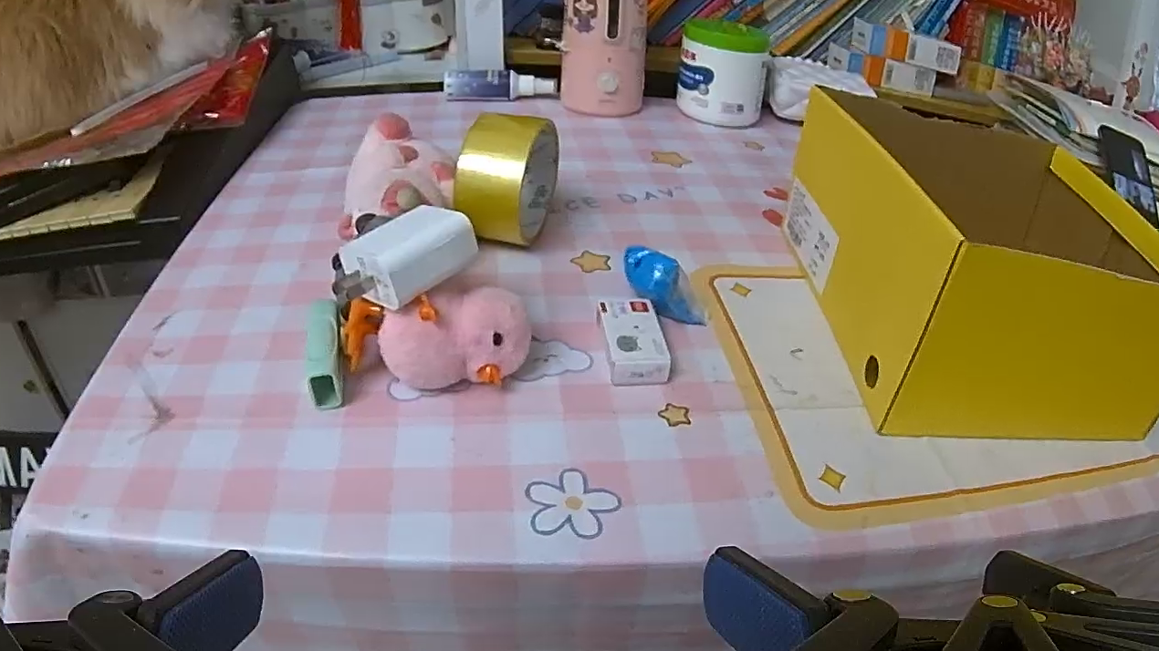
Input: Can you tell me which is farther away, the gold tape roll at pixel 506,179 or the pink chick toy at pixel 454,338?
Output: the gold tape roll
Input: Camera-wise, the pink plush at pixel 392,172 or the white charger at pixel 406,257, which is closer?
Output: the white charger
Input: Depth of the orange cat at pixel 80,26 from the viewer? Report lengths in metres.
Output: 0.509 metres
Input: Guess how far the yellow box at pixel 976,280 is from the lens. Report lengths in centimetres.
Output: 24.5 centimetres
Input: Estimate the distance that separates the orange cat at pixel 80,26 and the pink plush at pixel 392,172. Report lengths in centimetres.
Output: 42.4 centimetres
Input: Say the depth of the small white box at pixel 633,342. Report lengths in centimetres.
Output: 34.7 centimetres
